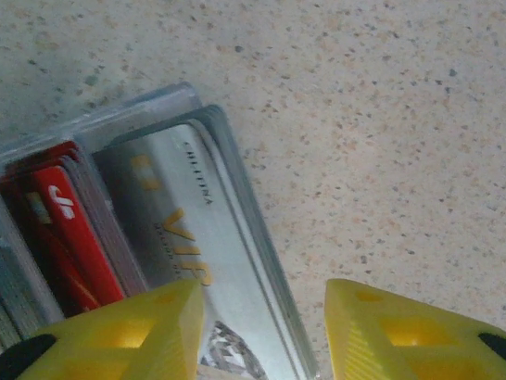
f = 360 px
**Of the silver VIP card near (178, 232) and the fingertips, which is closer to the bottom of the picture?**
the fingertips

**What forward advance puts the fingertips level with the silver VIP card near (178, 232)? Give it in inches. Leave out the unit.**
0.8

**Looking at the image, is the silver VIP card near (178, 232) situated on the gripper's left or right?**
left

